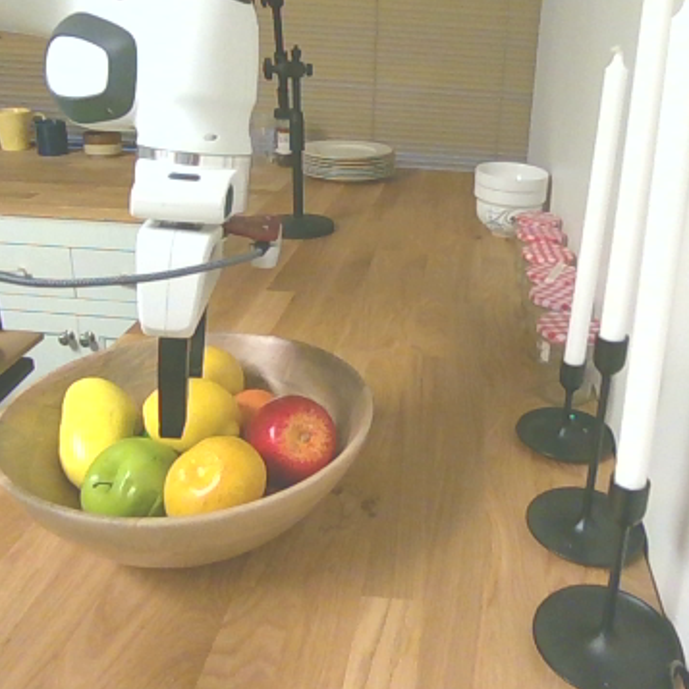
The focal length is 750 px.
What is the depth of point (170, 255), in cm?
51.1
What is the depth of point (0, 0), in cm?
68.1
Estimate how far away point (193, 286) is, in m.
0.514
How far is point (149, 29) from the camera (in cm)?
54.4
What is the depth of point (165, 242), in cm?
51.2
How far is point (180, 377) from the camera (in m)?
0.571
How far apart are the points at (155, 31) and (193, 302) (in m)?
0.197
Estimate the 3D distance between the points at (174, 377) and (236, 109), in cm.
20.7
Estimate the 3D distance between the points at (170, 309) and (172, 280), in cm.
2.0
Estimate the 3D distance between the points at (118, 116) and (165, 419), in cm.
23.4
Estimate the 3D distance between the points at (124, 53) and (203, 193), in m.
0.125
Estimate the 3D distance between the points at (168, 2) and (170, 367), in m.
0.266
